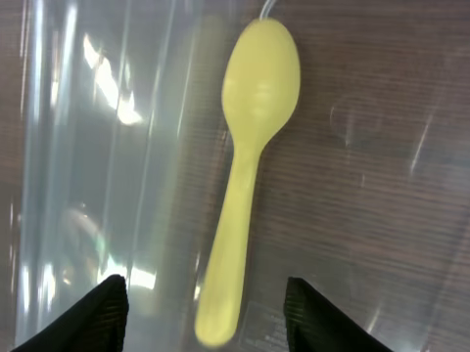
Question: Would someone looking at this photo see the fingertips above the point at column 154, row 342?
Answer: yes

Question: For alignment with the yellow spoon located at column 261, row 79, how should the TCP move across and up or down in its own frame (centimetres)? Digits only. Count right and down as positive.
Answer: (2.5, -5.1)

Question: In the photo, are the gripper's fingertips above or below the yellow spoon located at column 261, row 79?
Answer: below

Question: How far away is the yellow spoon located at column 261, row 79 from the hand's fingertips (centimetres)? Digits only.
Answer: 9.3

